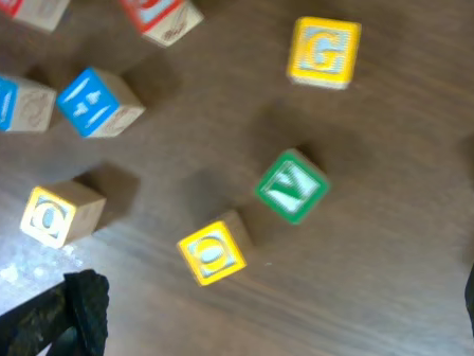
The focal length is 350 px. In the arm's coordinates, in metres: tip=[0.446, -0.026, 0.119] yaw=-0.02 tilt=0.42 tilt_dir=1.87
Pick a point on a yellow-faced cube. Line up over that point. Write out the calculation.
Yellow-faced cube: at (324, 48)
Where the gripper would land: (298, 217)
Offset right in the picture ≈ 0.012 m
Offset up in the picture ≈ 0.091 m
Picture right, in the arm's axes = (cos(yaw), sin(yaw)) = (cos(-0.02), sin(-0.02)) = (1.000, -0.020)
Picture up, in the arm's axes = (-sin(yaw), cos(yaw)) = (0.020, 1.000)
Move = offset right * picture right + offset up * picture up = 0.012 * (1.000, -0.020) + 0.091 * (0.020, 1.000) = (0.014, 0.091) m
New position = tip + move = (0.446, -0.026) + (0.014, 0.091) = (0.460, 0.065) m
Length of the move = sqrt(0.014^2 + 0.091^2) = 0.092 m
Already lined up (within 0.02 m)? 0.092 >= 0.02, so no
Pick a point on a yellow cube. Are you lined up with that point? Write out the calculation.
Yellow cube: at (208, 249)
Where the gripper would land: (298, 217)
Offset right in the picture ≈ -0.052 m
Offset up in the picture ≈ -0.021 m
Picture right, in the arm's axes = (cos(yaw), sin(yaw)) = (cos(-0.02), sin(-0.02)) = (1.000, -0.020)
Picture up, in the arm's axes = (-sin(yaw), cos(yaw)) = (0.020, 1.000)
Move = offset right * picture right + offset up * picture up = -0.052 * (1.000, -0.020) + (-0.021) * (0.020, 1.000) = (-0.052, -0.020) m
New position = tip + move = (0.446, -0.026) + (-0.052, -0.020) = (0.394, -0.046) m
Length of the move = sqrt((-0.052)^2 + (-0.020)^2) = 0.056 m
Lined up (within 0.02 m)? 0.056 >= 0.02, so no
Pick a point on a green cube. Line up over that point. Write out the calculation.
Green cube: at (293, 187)
Where the gripper would land: (298, 217)
Offset right in the picture ≈ -0.003 m
Offset up in the picture ≈ 0.017 m
Picture right, in the arm's axes = (cos(yaw), sin(yaw)) = (cos(-0.02), sin(-0.02)) = (1.000, -0.020)
Picture up, in the arm's axes = (-sin(yaw), cos(yaw)) = (0.020, 1.000)
Move = offset right * picture right + offset up * picture up = -0.003 * (1.000, -0.020) + 0.017 * (0.020, 1.000) = (-0.003, 0.017) m
New position = tip + move = (0.446, -0.026) + (-0.003, 0.017) = (0.443, -0.009) m
Length of the move = sqrt((-0.003)^2 + 0.017^2) = 0.017 m
Already lined up (within 0.02 m)? 0.017 < 0.02, so yes
